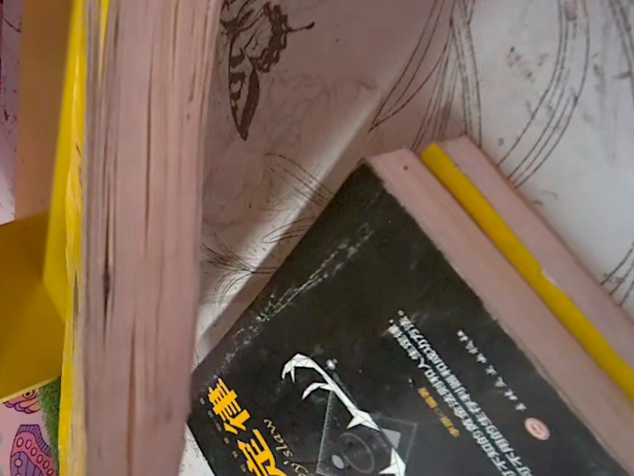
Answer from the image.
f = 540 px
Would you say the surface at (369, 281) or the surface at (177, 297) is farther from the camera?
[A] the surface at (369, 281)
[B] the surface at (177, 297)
A
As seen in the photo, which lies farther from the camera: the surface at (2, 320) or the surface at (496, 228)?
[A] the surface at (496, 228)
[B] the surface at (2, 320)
B
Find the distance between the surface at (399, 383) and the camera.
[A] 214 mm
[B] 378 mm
A
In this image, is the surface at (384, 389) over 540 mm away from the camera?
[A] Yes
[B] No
B
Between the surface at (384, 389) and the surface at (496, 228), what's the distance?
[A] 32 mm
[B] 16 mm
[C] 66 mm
C
